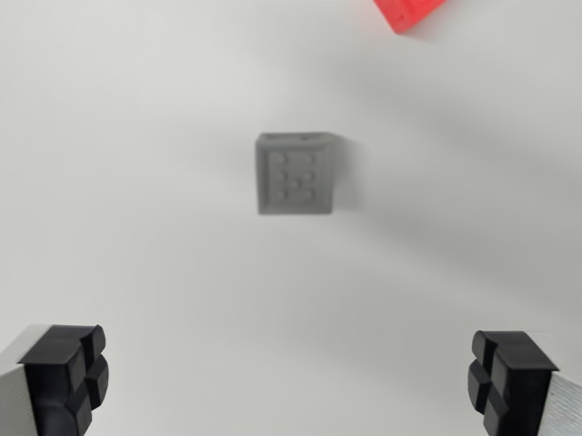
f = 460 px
From the lens, point (406, 217) is about 38.8 cm away.
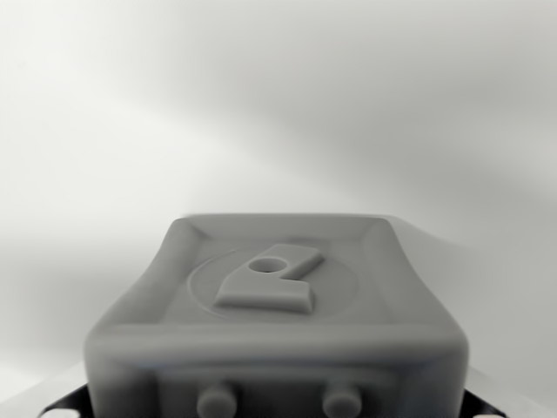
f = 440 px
From the lens, point (30, 21) is about 10.1 cm away.
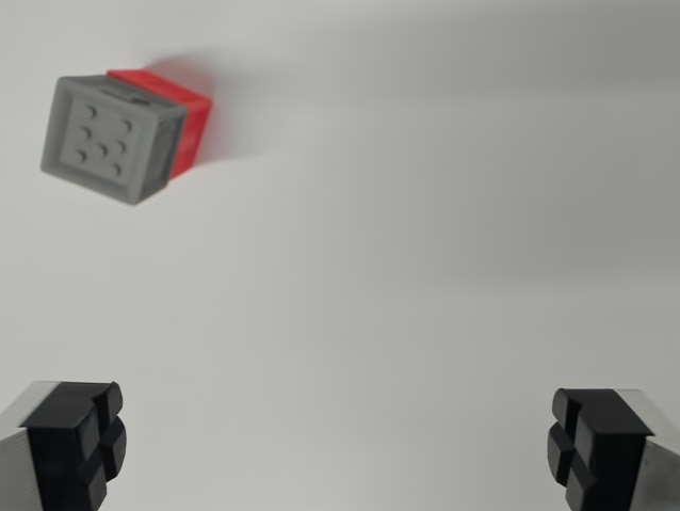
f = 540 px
From the lens, point (539, 491) is about 48.6 cm away.
